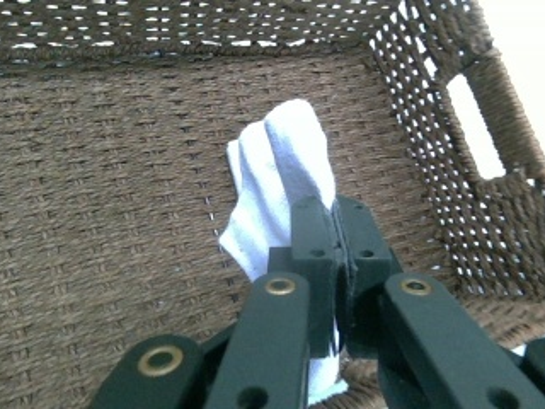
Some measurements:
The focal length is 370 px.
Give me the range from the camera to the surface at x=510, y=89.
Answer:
22.6 cm
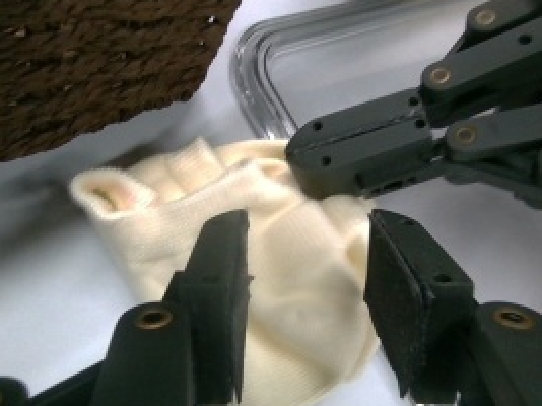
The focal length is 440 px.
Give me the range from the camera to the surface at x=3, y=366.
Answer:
11.2 cm
